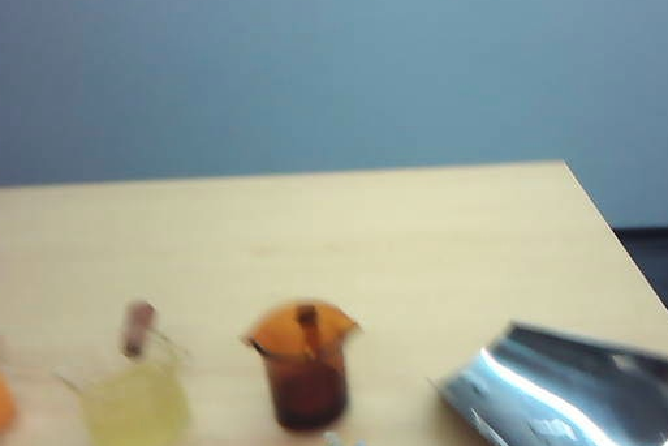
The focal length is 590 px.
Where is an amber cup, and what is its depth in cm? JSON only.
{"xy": [305, 368], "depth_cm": 35.0}
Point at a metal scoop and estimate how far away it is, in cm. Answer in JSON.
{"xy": [585, 420], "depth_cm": 34.8}
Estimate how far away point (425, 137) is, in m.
1.94
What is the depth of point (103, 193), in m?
0.72
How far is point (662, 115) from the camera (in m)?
1.92
